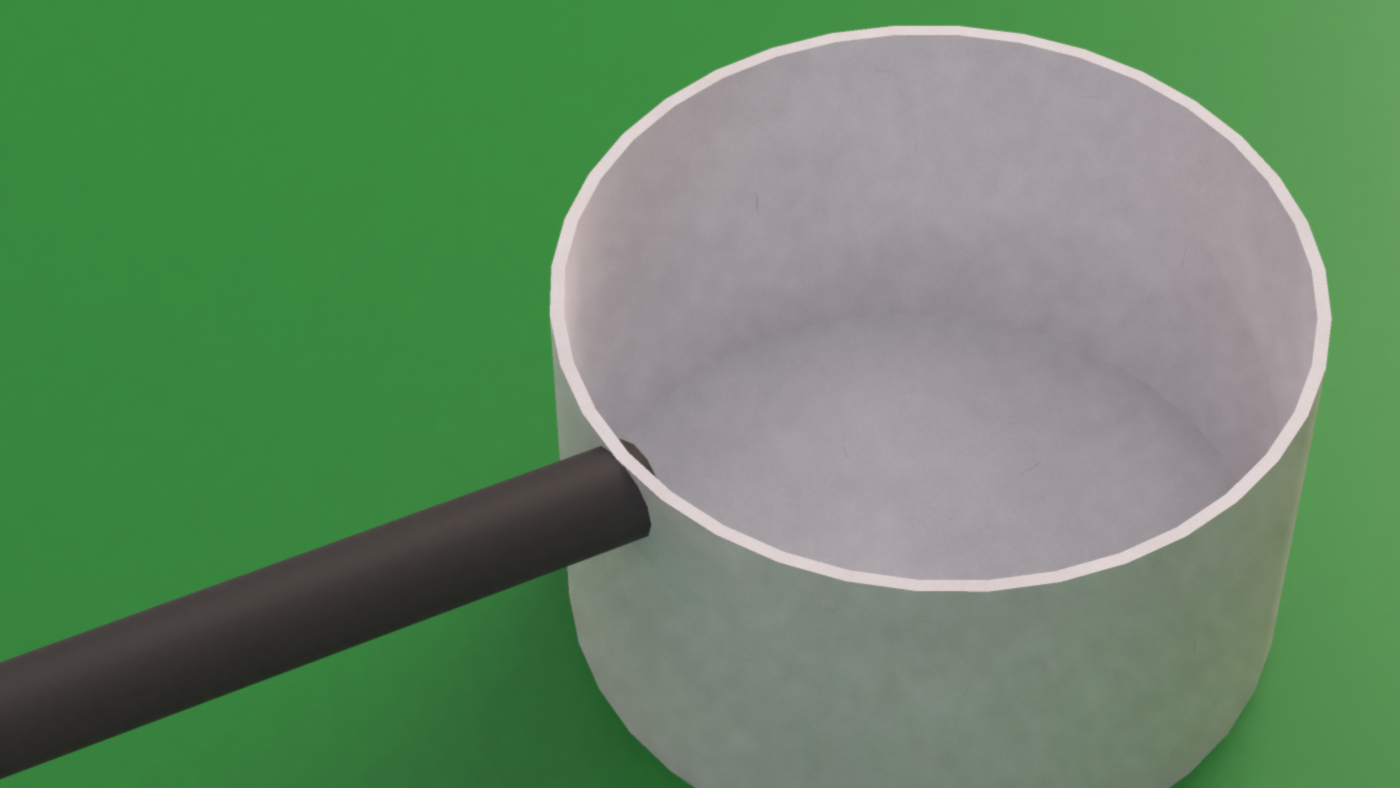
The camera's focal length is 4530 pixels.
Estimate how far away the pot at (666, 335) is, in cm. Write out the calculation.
Real size ≈ 15.0 cm
Edges: (666, 99), (666, 766)
Apparent size = 766 - 99 = 667 px
Distance from the camera = focal length × real size / apparent size = 4530 × 15.0 / 667 = 101.9 cm
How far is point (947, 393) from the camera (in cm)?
108.9
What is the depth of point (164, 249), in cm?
112.6
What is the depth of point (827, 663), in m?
0.953
